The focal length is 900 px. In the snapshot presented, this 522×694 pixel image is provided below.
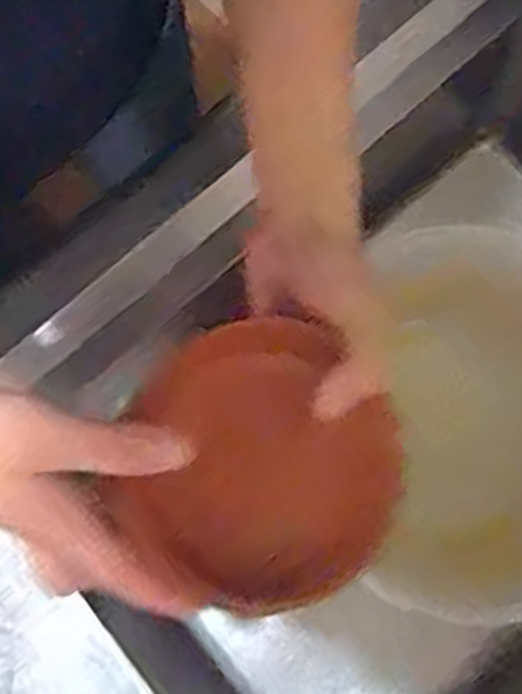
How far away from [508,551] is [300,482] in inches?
11.81

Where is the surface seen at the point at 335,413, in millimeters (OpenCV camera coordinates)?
(32, 27, 398)

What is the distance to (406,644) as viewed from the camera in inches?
30.38

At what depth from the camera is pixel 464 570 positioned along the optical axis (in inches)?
25.16

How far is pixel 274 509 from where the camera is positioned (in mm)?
392

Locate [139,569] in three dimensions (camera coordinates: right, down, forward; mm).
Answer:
(-50, 90, 393)

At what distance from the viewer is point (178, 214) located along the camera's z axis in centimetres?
50.9

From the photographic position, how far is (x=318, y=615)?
781 millimetres

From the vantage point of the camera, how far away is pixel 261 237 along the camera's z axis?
0.430 metres

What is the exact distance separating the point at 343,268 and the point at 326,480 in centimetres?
9.1

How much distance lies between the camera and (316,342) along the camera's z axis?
408 millimetres

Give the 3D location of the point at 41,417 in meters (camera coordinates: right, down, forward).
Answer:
(-0.084, 0.025, 0.355)

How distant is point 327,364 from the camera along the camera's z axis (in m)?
0.404

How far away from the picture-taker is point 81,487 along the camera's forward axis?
15.27 inches

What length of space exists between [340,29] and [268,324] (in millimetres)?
138

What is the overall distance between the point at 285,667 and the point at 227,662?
46 millimetres

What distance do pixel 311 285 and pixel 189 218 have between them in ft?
0.422
